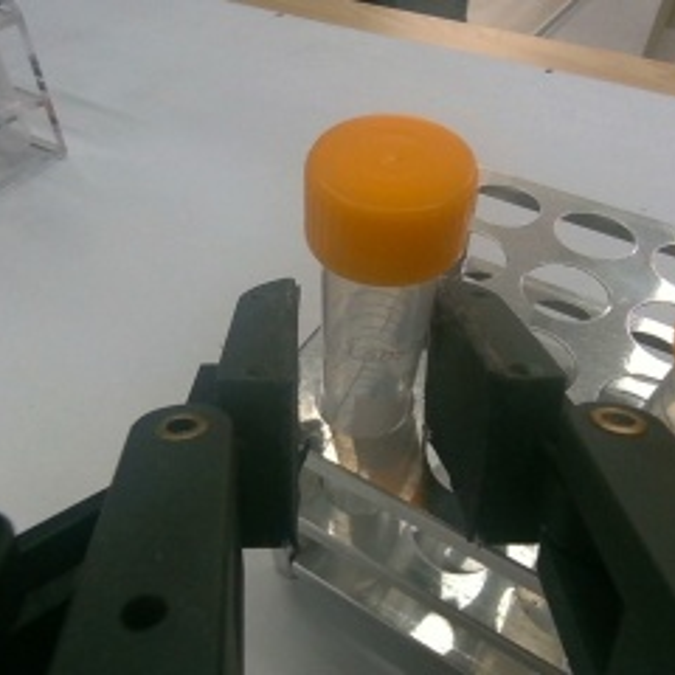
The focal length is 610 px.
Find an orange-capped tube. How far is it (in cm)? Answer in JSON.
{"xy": [392, 167], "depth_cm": 7.2}
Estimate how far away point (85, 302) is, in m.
0.242
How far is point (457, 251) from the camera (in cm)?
6.8
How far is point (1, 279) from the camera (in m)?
0.251
